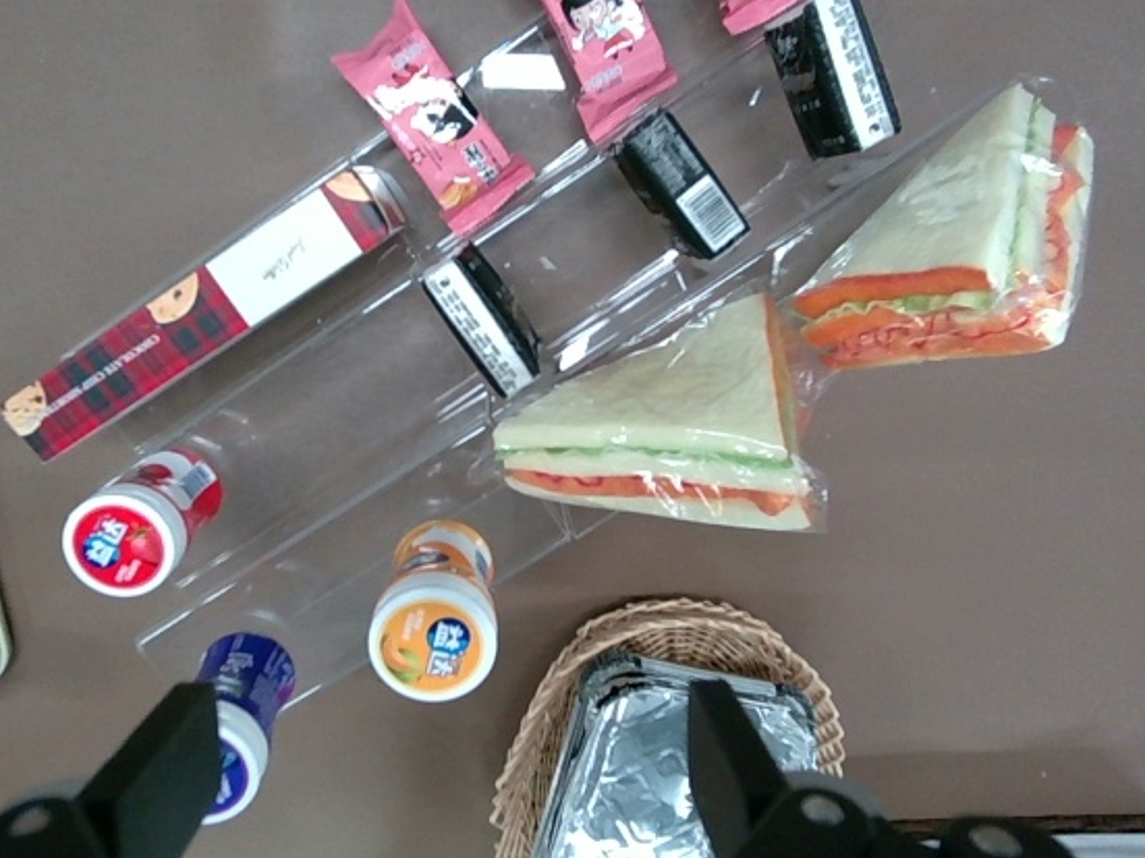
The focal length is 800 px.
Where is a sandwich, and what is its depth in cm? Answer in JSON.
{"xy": [965, 266], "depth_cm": 28.7}
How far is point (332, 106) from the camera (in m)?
0.51
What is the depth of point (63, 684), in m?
0.60
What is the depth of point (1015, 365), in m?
0.55
